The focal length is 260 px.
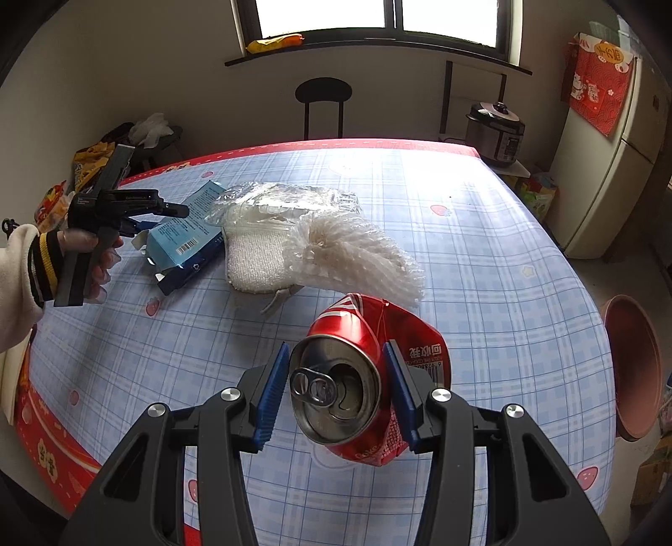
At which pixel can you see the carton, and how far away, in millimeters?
(185,235), 311 millimeters

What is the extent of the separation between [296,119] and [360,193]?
3.368 ft

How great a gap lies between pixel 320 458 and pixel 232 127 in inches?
55.25

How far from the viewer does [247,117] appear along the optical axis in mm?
1058

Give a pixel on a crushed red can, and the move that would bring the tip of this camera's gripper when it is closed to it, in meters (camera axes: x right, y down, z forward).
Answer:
(357, 378), offset (0.009, 0.006, -0.024)

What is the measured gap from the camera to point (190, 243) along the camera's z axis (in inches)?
12.05

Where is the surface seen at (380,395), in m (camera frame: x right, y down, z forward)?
(0.019, 0.049, 0.099)

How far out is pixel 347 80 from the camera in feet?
3.10

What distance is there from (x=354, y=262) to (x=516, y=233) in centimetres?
24.6

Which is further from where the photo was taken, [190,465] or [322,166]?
[322,166]

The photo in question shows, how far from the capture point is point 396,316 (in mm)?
139

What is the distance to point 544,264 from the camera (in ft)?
0.77

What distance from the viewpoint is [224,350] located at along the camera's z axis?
0.24 metres

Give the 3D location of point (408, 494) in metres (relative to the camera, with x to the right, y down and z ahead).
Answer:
(0.059, 0.170, 0.146)

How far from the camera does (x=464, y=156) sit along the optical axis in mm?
417

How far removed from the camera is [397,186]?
1.196ft

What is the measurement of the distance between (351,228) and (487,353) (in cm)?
17.2

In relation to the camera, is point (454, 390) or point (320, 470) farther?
point (454, 390)
